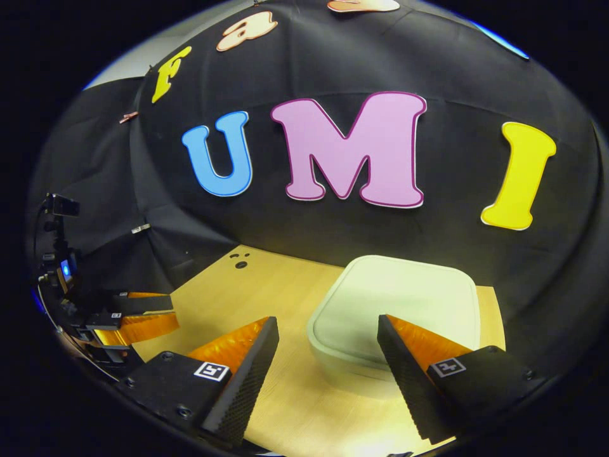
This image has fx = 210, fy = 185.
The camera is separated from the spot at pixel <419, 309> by 8.1 inches.
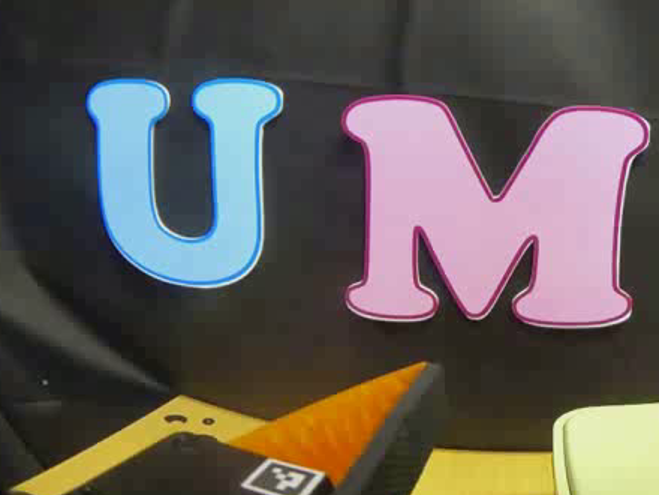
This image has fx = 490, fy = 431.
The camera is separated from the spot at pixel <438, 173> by 20.9 inches.
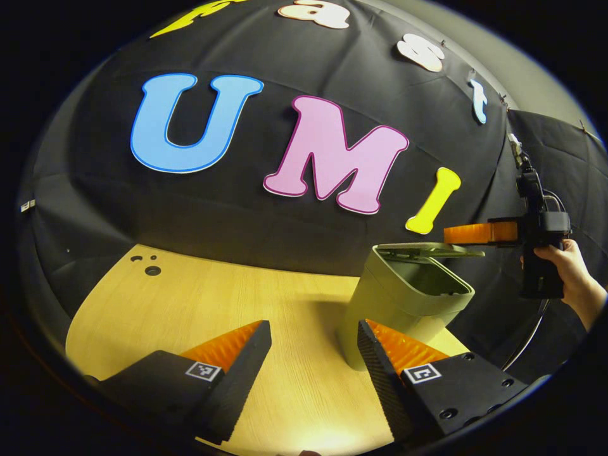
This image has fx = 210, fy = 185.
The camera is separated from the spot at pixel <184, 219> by 20.6 inches.
